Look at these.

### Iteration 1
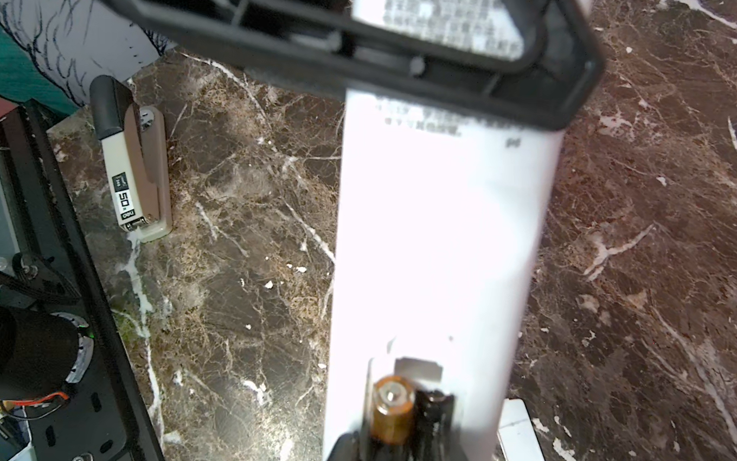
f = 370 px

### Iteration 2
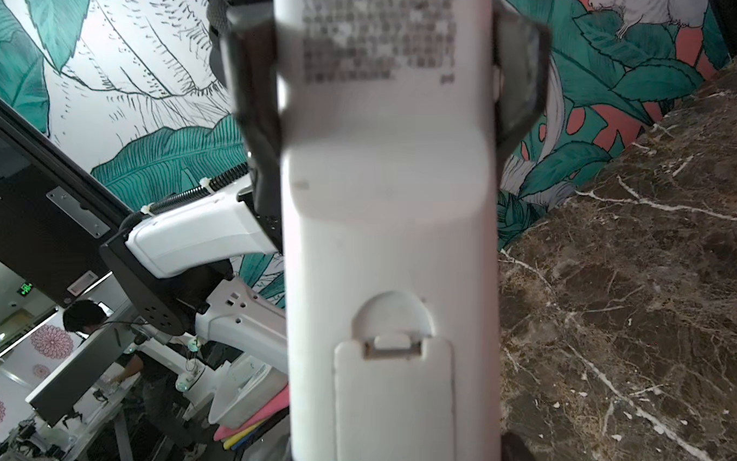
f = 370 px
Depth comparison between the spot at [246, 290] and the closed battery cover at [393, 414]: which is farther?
the spot at [246, 290]
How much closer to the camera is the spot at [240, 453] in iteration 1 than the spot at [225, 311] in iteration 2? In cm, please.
13 centimetres
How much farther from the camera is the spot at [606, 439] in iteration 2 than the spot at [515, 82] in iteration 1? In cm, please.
26 centimetres
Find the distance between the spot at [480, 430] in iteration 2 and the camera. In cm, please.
7 centimetres
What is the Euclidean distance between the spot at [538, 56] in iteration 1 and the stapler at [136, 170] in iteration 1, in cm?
38 centimetres
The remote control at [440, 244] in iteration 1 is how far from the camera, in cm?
8 centimetres
